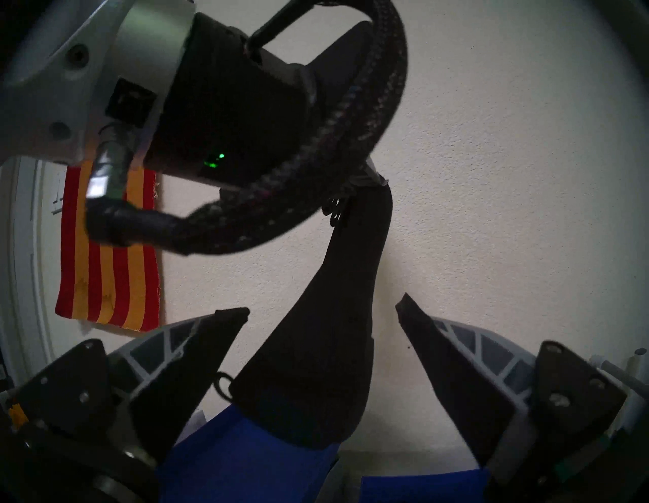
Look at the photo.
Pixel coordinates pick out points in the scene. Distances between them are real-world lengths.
Question: What is the distance between the spot at (537, 139) and the spot at (478, 225), measured point to point? Tell me briefly.
Answer: Somewhere around 15.9 cm.

Question: So how far away from us is the spot at (183, 190) in this picture? Answer in a sentence.
Answer: It's roughly 42.5 cm from the lens.

Question: How far is the spot at (537, 139) from where the picture was taken? Answer in a sentence.
Answer: It's roughly 29.7 cm from the lens.

Question: Ranking the spot at (271, 244) and the spot at (186, 36) by distance from the camera, which comes out farther? Tell me briefly.
Answer: The spot at (271, 244), by depth.

Question: At what distance from the camera does the spot at (383, 465) appear? Tell me briefly.
Answer: Approximately 34.1 cm.

